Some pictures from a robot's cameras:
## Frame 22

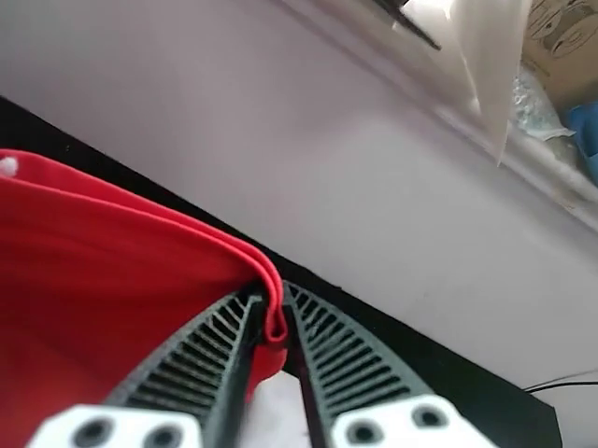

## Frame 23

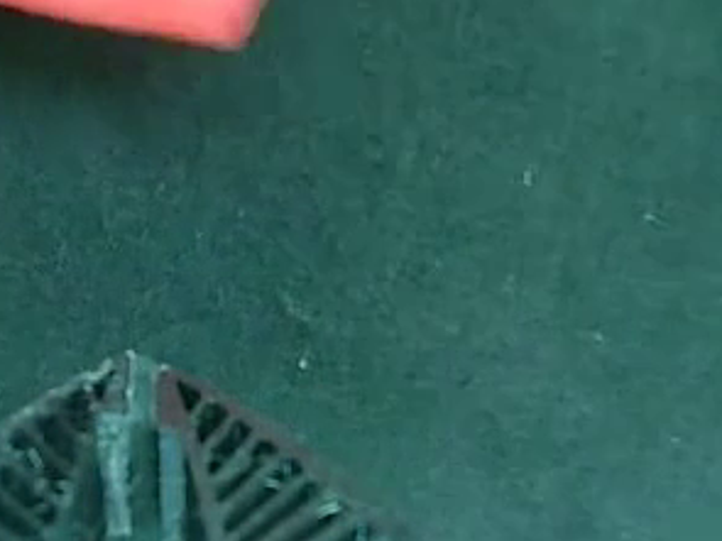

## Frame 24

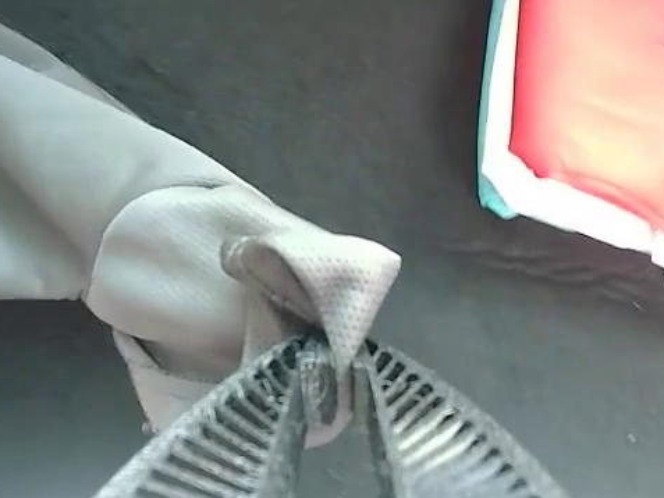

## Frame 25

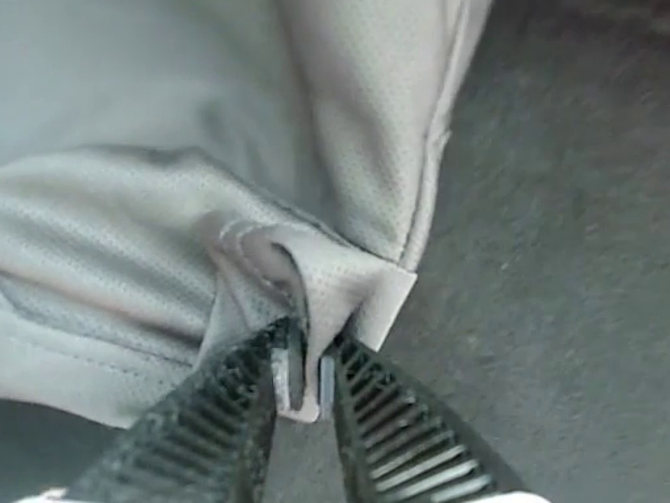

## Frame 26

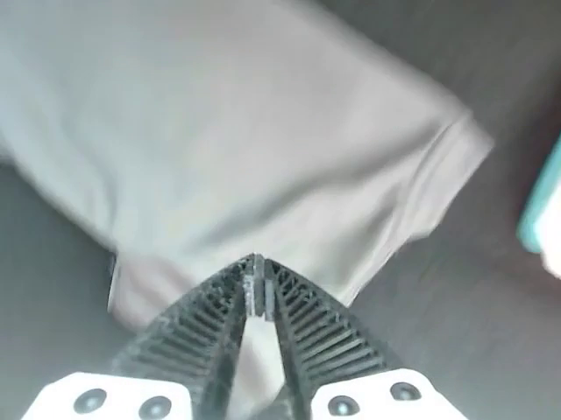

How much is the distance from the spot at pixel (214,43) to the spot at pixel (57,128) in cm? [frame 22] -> It's about 21.9 cm.
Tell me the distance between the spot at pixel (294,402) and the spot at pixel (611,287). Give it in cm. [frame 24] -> Estimated: 24.7 cm.
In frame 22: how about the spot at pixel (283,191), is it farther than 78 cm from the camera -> nope
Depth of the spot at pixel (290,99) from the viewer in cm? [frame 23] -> That's 20.9 cm.
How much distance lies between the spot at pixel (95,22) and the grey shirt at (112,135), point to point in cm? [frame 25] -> Roughly 3.0 cm in a straight line.
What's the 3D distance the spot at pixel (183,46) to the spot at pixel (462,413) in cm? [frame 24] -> Close to 25.8 cm.
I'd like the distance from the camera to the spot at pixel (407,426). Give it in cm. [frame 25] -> About 9.8 cm.
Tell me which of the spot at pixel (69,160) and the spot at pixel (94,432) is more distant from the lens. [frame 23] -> Looks like the spot at pixel (69,160).
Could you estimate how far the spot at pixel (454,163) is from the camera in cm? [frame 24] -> The depth is 31.2 cm.
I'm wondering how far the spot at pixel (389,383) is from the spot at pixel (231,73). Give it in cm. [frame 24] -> Around 23.1 cm, point to point.
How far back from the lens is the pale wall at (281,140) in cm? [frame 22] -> The pale wall at (281,140) sits about 38.0 cm away.
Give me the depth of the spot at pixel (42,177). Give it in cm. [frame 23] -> It's 20.3 cm away.
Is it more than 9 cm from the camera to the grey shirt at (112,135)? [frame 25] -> yep
